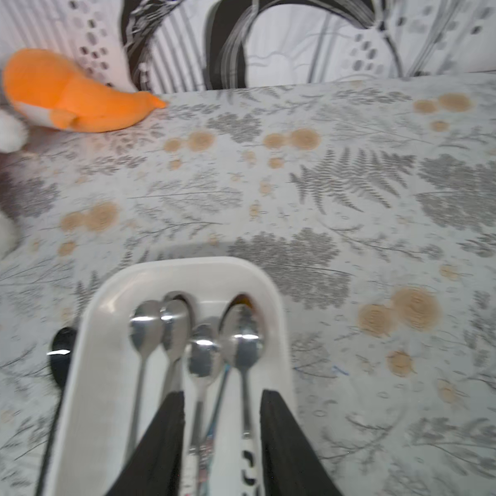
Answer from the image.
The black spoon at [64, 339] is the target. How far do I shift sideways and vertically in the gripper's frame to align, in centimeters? Move 15.1 cm left and 10.3 cm down.
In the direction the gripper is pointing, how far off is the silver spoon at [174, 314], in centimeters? About 14.7 cm.
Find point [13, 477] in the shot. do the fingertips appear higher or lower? In the shot, the fingertips appear higher than point [13, 477].
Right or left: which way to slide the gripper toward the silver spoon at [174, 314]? I'd say left.
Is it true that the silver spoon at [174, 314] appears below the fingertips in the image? No.
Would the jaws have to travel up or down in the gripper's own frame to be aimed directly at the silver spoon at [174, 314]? Move the gripper down.
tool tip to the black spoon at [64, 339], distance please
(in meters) That's about 0.228 m.
